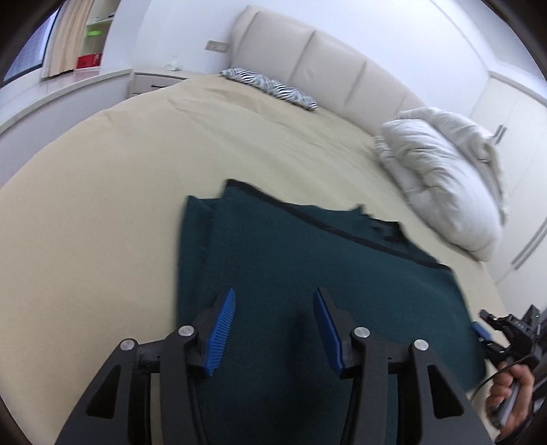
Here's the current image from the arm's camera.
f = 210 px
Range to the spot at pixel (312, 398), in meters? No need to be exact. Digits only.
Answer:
0.10
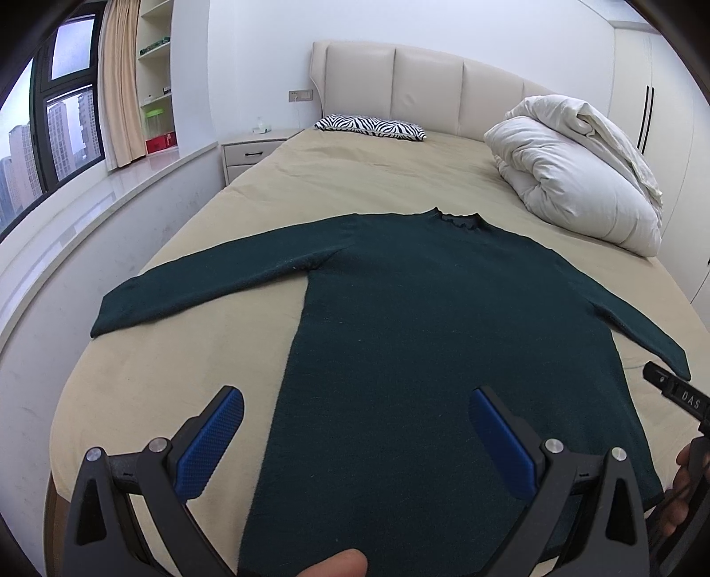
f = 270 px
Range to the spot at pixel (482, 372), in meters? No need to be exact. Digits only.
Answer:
0.25
